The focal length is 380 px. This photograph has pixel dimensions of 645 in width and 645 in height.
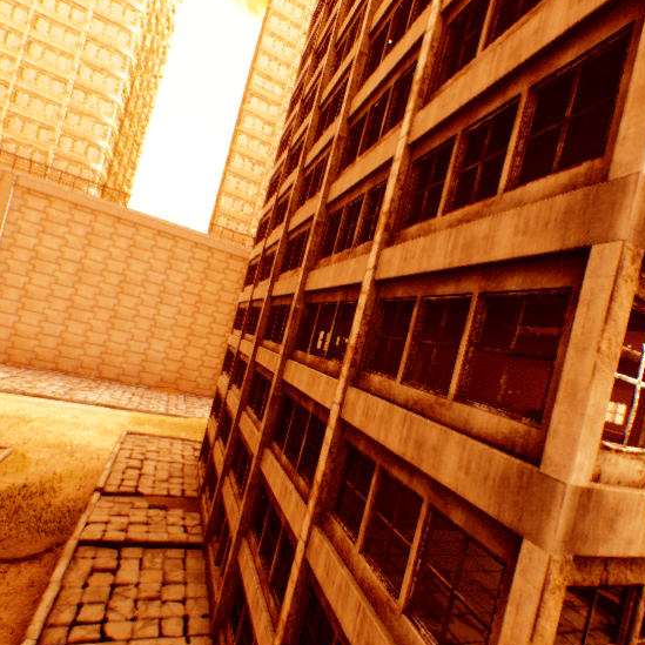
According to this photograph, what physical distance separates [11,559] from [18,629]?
359 cm

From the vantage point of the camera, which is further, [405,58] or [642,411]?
[642,411]

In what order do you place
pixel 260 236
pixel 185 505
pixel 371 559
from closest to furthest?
pixel 371 559 < pixel 185 505 < pixel 260 236

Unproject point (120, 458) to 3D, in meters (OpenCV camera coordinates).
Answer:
(-12.93, 8.81, 24.23)

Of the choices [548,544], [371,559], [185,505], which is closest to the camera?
[548,544]

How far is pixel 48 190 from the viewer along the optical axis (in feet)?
130

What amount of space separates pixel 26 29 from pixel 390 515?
64352 millimetres

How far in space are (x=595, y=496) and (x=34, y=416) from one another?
110 feet

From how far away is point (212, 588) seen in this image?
46.1 ft

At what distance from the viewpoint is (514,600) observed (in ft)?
11.3

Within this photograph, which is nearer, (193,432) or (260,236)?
(260,236)

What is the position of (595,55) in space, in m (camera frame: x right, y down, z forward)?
(3.30, -3.20, 4.58)

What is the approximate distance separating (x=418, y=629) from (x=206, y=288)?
1731 inches

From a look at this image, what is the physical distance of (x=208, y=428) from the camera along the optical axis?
2540 centimetres

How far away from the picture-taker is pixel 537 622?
3.24 metres

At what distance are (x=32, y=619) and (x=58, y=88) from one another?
5690cm

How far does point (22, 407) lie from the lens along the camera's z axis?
1106 inches

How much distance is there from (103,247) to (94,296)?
17.6 ft

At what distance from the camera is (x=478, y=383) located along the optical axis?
71.8ft

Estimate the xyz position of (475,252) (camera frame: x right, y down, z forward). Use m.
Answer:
(2.18, -0.99, 5.33)

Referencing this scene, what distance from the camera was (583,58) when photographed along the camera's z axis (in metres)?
4.73

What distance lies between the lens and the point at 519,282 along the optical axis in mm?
4609

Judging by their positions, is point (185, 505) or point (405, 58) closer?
point (405, 58)
